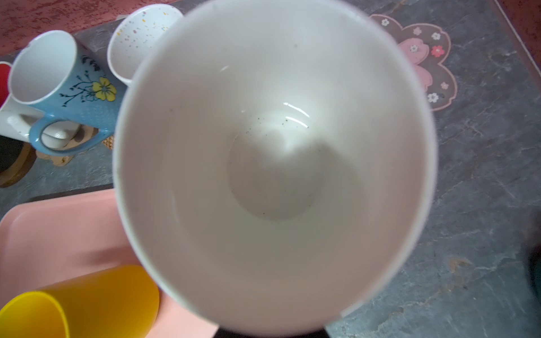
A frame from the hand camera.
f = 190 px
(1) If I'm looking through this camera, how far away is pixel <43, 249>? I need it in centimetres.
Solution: 26.2 centimetres
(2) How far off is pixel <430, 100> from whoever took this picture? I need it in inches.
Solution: 9.1 inches
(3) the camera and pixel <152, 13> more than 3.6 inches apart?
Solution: yes
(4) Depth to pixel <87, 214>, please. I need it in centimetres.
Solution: 26.5 centimetres
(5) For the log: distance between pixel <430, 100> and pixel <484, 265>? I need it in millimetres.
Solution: 172 millimetres
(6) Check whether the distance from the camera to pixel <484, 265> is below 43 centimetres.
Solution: yes
